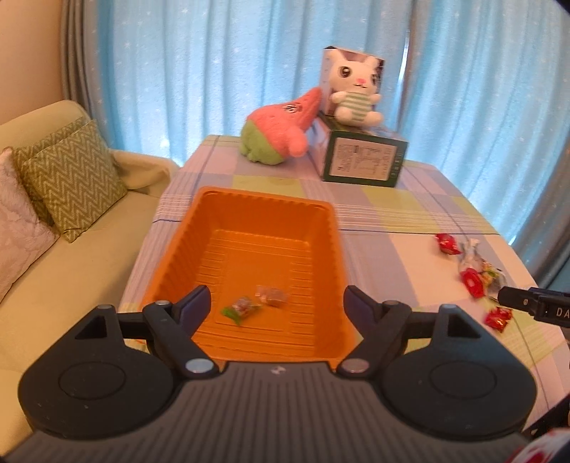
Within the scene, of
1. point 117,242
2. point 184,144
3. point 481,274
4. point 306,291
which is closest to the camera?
point 306,291

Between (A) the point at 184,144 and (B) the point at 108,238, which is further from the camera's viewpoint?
(A) the point at 184,144

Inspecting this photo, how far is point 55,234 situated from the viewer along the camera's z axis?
755 millimetres

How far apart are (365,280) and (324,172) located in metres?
0.299

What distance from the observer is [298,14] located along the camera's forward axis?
2.260 ft

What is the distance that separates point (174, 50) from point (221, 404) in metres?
1.147

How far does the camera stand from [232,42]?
0.750 meters

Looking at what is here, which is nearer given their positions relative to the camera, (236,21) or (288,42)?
(236,21)

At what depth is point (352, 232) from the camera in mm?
474

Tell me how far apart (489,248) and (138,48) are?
1431 millimetres

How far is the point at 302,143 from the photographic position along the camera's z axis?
585 mm

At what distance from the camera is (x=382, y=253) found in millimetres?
436

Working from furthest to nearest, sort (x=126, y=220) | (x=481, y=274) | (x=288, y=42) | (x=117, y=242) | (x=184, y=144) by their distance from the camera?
(x=184, y=144) → (x=126, y=220) → (x=117, y=242) → (x=288, y=42) → (x=481, y=274)

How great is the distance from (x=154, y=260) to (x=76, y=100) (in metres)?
1.315

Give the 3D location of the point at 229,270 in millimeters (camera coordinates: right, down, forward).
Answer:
(-70, 64, 371)

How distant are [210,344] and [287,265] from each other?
0.547 ft

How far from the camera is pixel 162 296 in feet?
0.843

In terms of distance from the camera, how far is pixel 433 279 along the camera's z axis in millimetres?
395

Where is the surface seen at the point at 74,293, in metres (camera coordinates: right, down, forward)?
(-0.636, 0.214, 0.630)

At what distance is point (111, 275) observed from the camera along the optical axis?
0.725 metres

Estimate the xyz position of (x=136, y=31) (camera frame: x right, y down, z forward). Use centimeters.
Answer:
(-61.5, -83.9, 80.1)

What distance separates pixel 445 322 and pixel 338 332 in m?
0.193
